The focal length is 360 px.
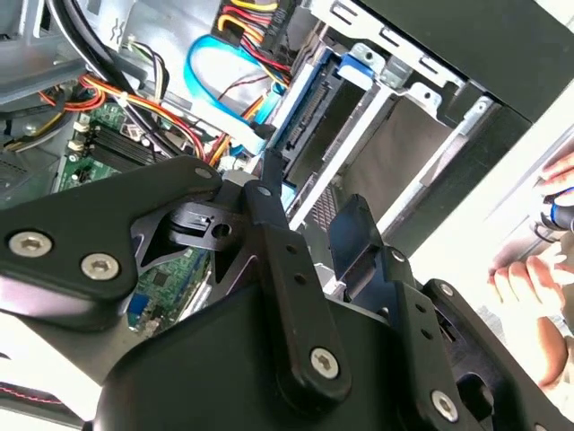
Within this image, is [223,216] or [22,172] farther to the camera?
[22,172]

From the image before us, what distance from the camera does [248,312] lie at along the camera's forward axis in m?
0.075

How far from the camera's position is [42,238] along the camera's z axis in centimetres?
6.4

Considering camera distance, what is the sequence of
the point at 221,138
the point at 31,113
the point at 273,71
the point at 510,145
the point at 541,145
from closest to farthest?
the point at 510,145, the point at 273,71, the point at 221,138, the point at 31,113, the point at 541,145

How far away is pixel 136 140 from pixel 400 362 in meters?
0.313

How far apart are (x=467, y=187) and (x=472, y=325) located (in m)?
0.101

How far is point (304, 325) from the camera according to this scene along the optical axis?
7.0cm

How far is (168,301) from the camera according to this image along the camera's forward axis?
1.461 feet

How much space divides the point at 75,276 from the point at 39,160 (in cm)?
35.0

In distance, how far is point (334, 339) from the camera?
7.0 centimetres

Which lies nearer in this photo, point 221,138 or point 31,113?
point 221,138

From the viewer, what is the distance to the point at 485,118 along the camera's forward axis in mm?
170

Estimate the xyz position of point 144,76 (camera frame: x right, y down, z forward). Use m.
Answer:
(-0.128, -0.124, 0.319)

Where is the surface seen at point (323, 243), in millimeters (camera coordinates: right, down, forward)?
(27, 22, 255)

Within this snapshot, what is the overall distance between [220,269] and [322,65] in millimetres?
125

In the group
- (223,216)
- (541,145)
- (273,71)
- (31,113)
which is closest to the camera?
(223,216)

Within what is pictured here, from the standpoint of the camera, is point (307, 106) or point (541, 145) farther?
point (541, 145)

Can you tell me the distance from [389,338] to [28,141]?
0.365 m

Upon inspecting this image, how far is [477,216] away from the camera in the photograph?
396 millimetres

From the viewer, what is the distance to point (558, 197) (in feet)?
1.171

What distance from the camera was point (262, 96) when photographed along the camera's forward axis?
0.265 metres

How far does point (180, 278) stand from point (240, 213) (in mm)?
344

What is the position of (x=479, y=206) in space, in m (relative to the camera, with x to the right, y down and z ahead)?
(0.213, -0.007, 0.390)
